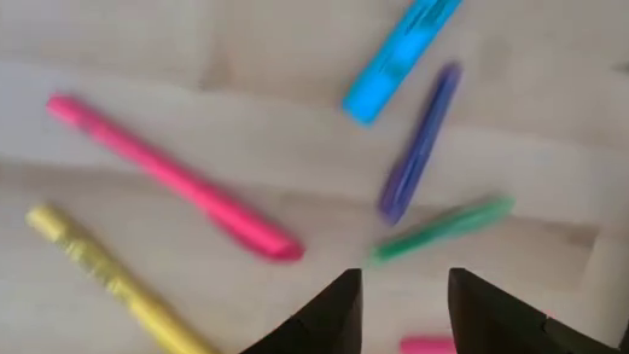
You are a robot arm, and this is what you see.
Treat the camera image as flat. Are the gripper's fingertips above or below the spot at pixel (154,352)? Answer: Above.
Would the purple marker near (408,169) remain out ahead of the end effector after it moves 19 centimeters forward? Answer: No.
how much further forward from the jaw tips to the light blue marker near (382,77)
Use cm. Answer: 10.1 centimeters.
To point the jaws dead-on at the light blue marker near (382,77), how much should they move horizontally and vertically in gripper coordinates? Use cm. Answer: Left: 0.6 centimeters / up: 5.6 centimeters.
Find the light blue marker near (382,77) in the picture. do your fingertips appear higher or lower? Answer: Lower.
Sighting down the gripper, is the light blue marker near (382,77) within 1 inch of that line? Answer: No.
